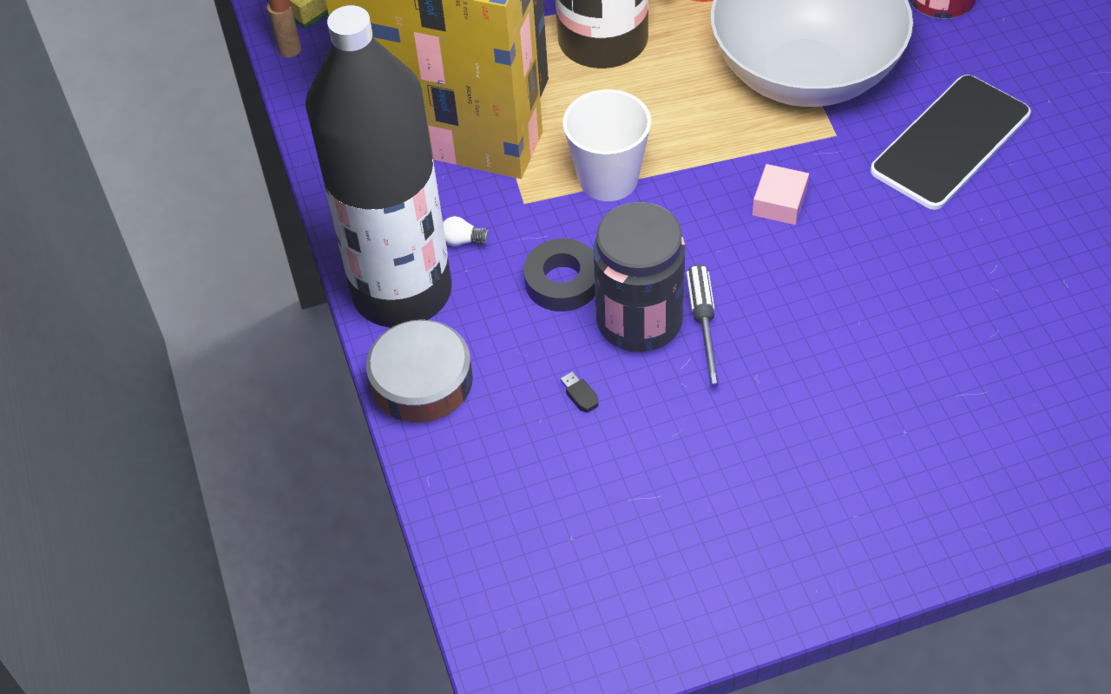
Question: What distance separates the can near 419,371 from the camera, in meters? Use a full sentence.
Answer: Measured from the camera, the can near 419,371 is 1.3 meters away.

Question: Depth reading at the spot at pixel 630,348, in meters? Use a full sentence.
Answer: In this image, the depth of the spot at pixel 630,348 is roughly 1.4 meters.

Question: How much distance separates the camera from the cylinder near 285,32, in meters? Use a full sentence.
Answer: The image puts the cylinder near 285,32 at a depth of 1.6 meters.

Question: I want to know how far the cylinder near 285,32 is from the block near 780,194. (in meters) Use a full sentence.
Answer: The direct distance between the cylinder near 285,32 and the block near 780,194 works out to 0.5 meters.

Question: Estimate the camera's range to the block near 780,194. (in meters) Use a full sentence.
Answer: The image puts the block near 780,194 at a depth of 1.4 meters.

Question: Please compare the bottle near 378,175 and the spot at pixel 632,55 and say which is nearer to the camera. Use a full sentence.
Answer: The nearer to the camera, of the bottle near 378,175 and the spot at pixel 632,55, is the bottle near 378,175.

Question: If I'm looking through this camera, how far away is the spot at pixel 494,422, in meters? Use a full sentence.
Answer: The estimated depth of the spot at pixel 494,422 from the camera is 1.3 meters.

